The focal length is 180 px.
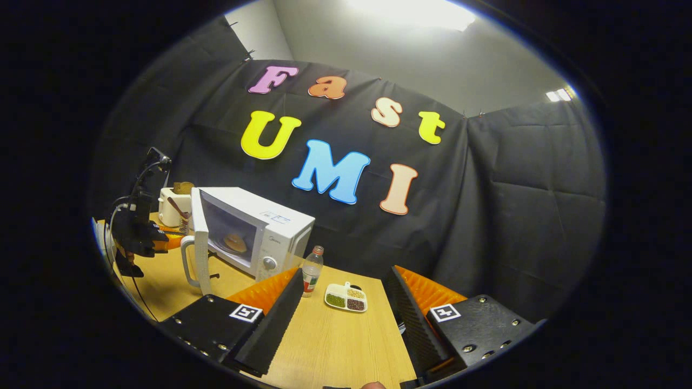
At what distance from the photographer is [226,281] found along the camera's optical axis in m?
0.386

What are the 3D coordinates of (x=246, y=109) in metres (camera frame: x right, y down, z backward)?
(-0.628, -0.635, -0.828)

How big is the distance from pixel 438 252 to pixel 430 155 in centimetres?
59.0

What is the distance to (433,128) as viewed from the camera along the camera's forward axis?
33.22 inches

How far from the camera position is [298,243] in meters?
0.517

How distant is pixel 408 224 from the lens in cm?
84.9

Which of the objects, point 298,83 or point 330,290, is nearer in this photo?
point 330,290

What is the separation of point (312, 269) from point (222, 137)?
101.8 centimetres

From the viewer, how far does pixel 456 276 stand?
583 mm

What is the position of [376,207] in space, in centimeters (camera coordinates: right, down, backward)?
(15.1, 5.2, -85.6)

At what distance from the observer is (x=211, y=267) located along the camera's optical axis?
0.407m

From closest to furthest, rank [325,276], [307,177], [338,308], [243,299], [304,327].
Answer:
[243,299]
[304,327]
[338,308]
[325,276]
[307,177]

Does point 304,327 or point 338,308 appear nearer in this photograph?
point 304,327

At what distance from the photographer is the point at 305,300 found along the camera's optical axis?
1.556ft

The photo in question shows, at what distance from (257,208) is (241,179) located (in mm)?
463

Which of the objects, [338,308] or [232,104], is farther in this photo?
[232,104]

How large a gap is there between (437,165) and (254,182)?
1007 mm

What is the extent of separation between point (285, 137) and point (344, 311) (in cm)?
94.6

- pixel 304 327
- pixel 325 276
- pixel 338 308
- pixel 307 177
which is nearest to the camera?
pixel 304 327

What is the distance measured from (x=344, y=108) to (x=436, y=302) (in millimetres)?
1011

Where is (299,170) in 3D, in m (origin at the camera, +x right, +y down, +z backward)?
(-0.235, -0.157, -0.855)

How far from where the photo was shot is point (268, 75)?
0.832 m

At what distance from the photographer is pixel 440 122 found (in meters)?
0.837
